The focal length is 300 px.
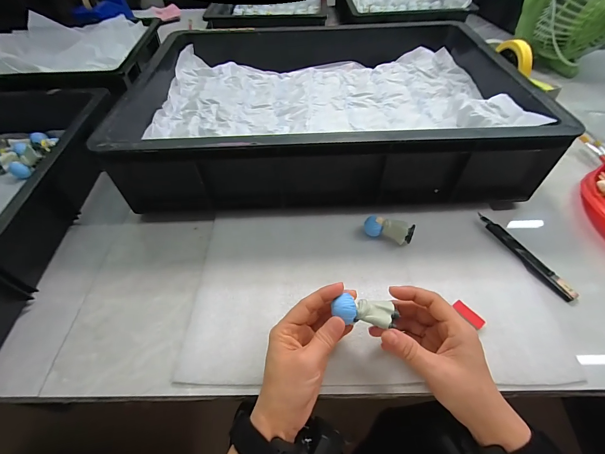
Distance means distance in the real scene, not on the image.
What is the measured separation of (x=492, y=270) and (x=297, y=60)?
1.770 feet

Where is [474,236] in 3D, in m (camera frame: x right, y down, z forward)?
(0.231, 0.012, 0.398)

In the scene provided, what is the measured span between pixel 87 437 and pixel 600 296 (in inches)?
43.44

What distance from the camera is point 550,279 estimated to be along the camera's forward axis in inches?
14.00

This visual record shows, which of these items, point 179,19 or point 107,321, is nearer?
point 107,321

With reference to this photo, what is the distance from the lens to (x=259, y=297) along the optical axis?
0.35m

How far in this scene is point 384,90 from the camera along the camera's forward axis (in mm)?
542

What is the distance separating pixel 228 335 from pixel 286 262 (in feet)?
0.37

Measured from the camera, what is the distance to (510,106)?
15.97 inches

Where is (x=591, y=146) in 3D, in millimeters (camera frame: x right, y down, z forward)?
(481, -133, 492)

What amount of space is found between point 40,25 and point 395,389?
1.06 metres

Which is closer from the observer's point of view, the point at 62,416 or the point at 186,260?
the point at 186,260

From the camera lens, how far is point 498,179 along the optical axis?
0.41 metres

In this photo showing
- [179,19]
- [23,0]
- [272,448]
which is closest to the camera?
[272,448]

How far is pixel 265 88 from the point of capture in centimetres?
56.4

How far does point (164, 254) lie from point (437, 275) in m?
0.36

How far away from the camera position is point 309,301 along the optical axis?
0.28m

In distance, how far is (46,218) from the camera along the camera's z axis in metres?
0.38

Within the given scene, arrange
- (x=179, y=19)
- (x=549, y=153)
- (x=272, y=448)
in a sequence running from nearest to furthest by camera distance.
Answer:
(x=272, y=448)
(x=549, y=153)
(x=179, y=19)

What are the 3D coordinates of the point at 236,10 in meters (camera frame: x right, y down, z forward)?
(-0.195, -0.637, 0.873)

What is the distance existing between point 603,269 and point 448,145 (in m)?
0.25

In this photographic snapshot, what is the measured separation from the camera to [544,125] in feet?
1.18

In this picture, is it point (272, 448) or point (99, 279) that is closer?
point (272, 448)
